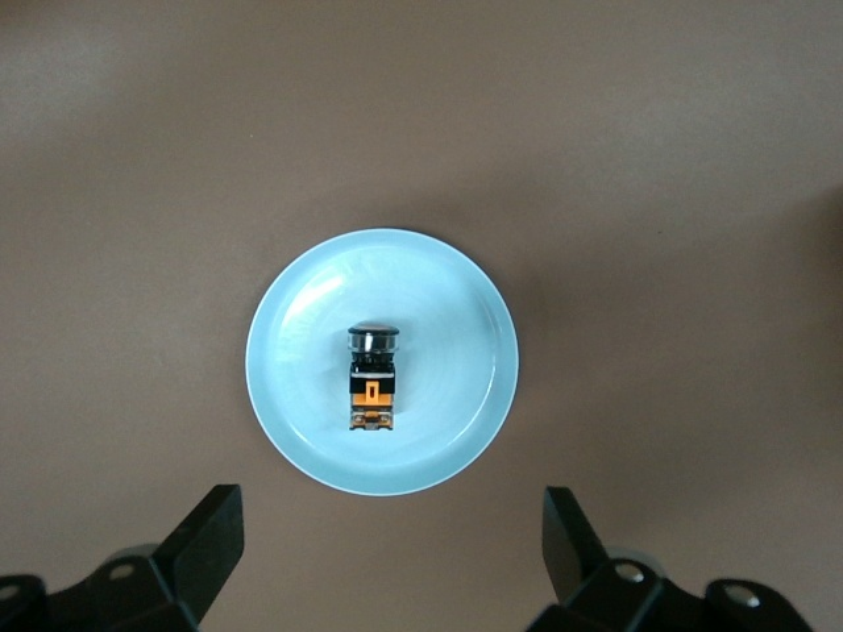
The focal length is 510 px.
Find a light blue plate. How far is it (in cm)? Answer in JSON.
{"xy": [405, 279], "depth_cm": 35.3}
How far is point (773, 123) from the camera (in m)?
0.367
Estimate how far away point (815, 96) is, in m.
0.367
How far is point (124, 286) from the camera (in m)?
0.345
